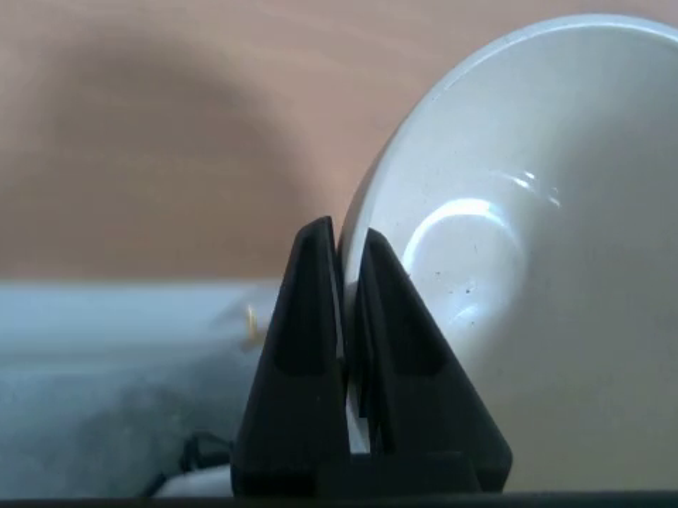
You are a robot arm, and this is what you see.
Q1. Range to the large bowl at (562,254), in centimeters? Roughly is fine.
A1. I'd say 17 cm.

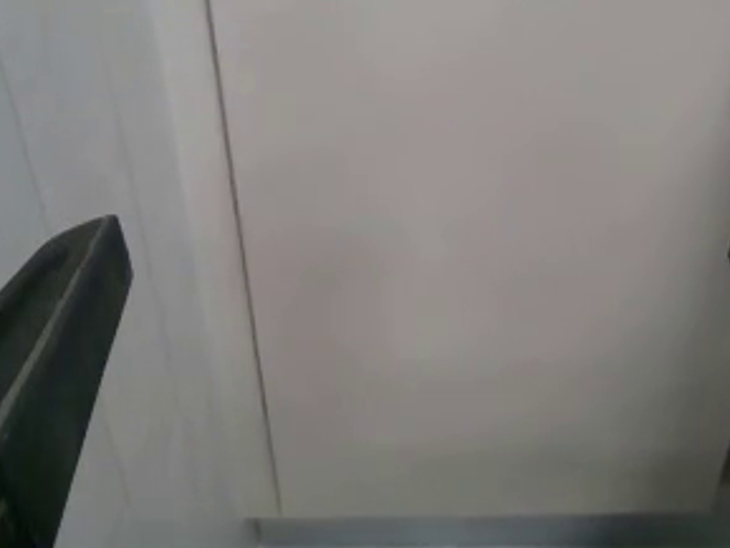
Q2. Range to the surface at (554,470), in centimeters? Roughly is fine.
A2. I'd say 73 cm.

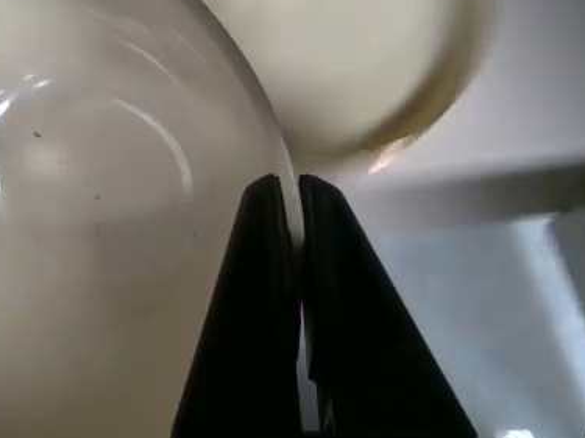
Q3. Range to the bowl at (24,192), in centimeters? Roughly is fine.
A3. I'd say 17 cm.

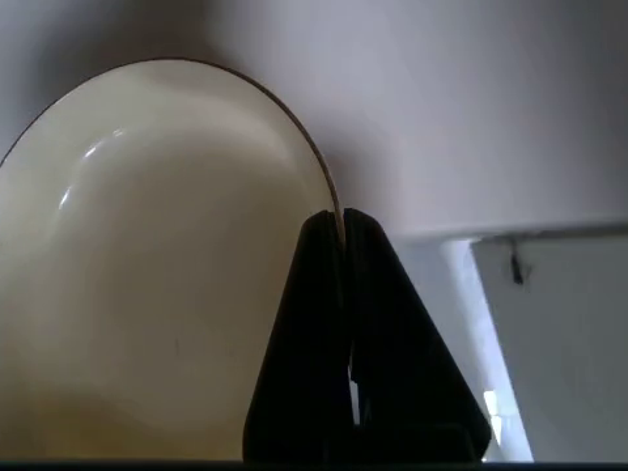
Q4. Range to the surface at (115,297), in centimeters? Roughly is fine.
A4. I'd say 17 cm.

